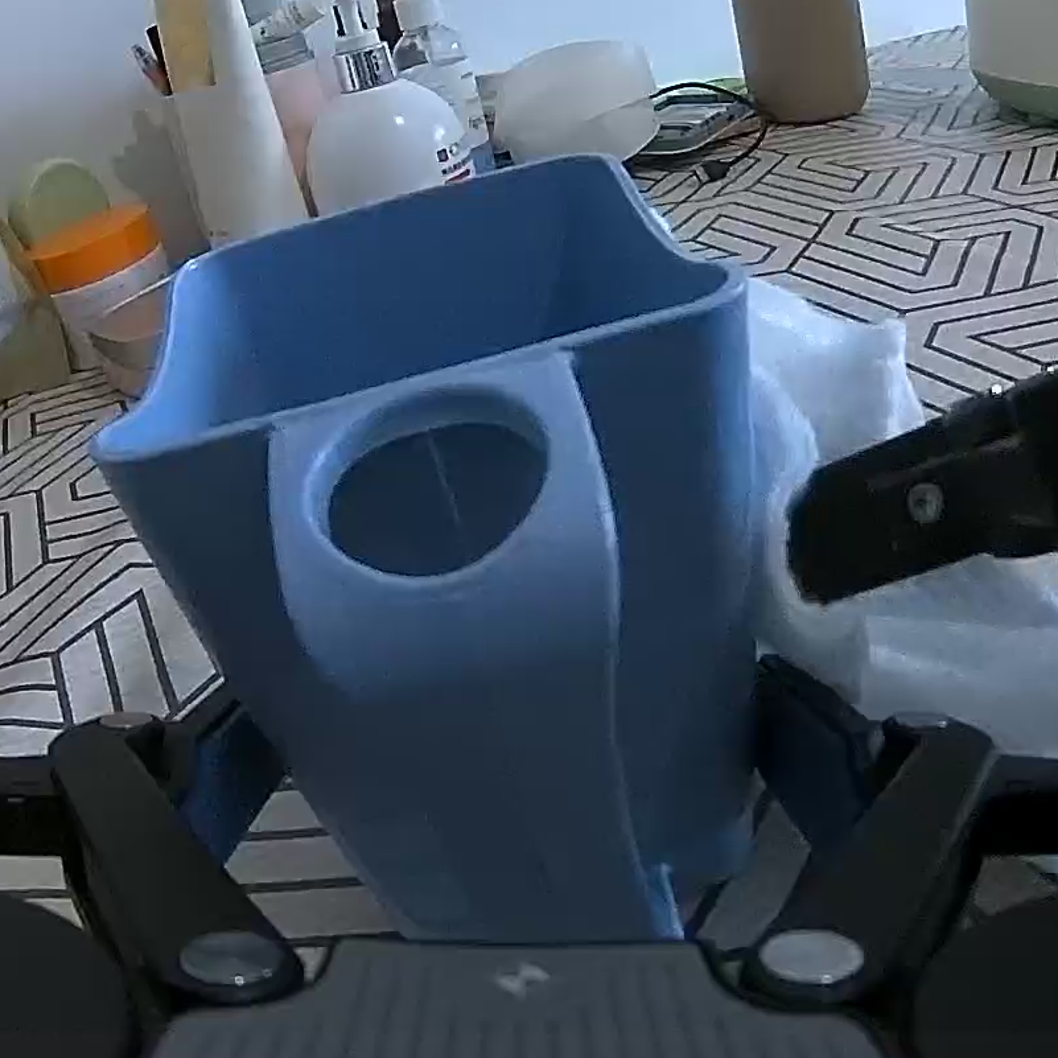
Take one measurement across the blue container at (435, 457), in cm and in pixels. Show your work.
True span ≈ 5.9 cm
Edge pixels: (162, 569), (753, 541)
Apparent span = √((753 - 162)² + (569 - 541)²) = 592 px
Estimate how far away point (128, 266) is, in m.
0.378
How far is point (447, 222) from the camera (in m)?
0.137
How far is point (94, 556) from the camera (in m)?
0.254
